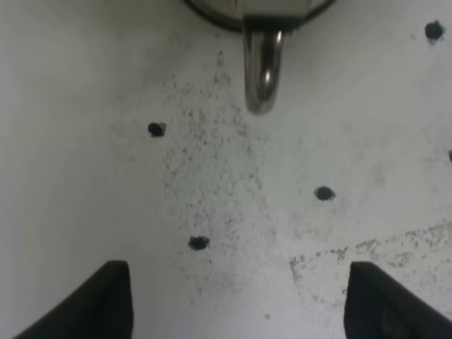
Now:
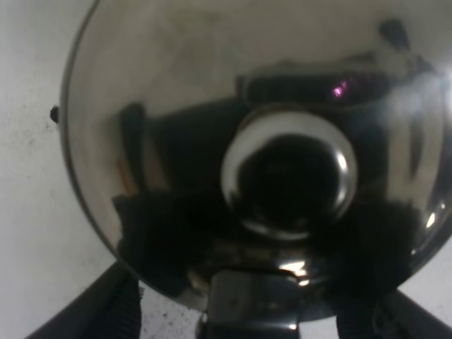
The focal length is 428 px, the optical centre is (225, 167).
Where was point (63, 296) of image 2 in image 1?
[94, 136]
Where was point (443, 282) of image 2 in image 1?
[424, 105]
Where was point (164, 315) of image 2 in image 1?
[184, 151]
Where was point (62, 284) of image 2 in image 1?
[93, 124]
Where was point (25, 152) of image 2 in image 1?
out of view
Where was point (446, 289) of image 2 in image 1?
[428, 111]
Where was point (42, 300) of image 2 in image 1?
[75, 141]
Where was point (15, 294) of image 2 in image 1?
[50, 136]
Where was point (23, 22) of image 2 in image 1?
out of view
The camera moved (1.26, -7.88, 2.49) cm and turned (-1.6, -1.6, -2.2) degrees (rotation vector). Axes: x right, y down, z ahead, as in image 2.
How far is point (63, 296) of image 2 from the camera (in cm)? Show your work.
Match in image 1: (94, 136)
Lens distortion: small
Without the rotation = (94, 136) rotated by (1.6, 1.6, 2.2) degrees = (108, 120)
Disparity in y = 120 - 296 = -176 px
Pixels from centre = 120 - 167 = -47 px
Depth = (focal length × move down - pixels from centre × move ahead) / disparity = (428 × (-7.88) - (-47) × 2.49) / (-176) = (-3372.64 - (-117.03)) / (-176) = -3255.61 / (-176) = 18.5 cm
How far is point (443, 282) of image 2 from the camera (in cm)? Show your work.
Match in image 1: (424, 105)
Lens distortion: small
Without the rotation = (424, 105) rotated by (1.6, 1.6, 2.2) degrees = (442, 100)
Disparity in y = 100 - 282 = -182 px
Pixels from centre = 100 - 167 = -67 px
Depth = (focal length × move down - pixels from centre × move ahead) / disparity = (428 × (-7.88) - (-67) × 2.49) / (-182) = (-3372.64 - (-166.83)) / (-182) = -3205.81 / (-182) = 17.6 cm
